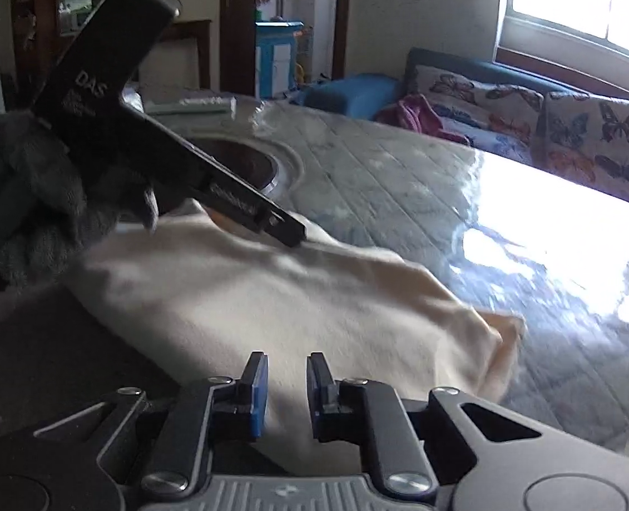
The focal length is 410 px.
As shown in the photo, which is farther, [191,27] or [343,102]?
[191,27]

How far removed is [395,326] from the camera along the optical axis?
8.62 inches

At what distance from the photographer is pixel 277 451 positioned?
0.136m

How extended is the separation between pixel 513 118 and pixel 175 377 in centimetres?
178.8

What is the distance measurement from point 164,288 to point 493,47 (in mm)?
2023

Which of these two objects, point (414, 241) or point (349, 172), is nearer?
point (414, 241)

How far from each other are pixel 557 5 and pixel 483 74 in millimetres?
1101

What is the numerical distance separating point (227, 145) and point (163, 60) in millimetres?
2548

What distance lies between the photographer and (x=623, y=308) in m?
0.286

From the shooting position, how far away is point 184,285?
23.1cm

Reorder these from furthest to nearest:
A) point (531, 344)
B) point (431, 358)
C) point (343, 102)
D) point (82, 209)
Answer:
point (343, 102) > point (531, 344) > point (431, 358) > point (82, 209)

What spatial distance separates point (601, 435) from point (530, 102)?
1.738 metres

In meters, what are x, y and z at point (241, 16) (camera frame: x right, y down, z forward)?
(-0.442, -1.537, 2.308)

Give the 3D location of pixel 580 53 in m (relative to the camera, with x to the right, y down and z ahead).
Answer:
(1.632, -1.214, 1.903)

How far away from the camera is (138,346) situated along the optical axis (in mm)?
201

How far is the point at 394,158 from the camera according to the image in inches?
20.40

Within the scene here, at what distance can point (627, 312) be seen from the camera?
0.282 meters

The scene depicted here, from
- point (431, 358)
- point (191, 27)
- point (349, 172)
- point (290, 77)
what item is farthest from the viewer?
point (290, 77)

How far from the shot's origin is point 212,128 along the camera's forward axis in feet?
1.911

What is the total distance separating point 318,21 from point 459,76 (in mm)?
2921

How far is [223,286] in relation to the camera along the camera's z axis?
0.239 m

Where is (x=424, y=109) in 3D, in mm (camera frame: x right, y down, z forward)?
(448, -584, 1555)
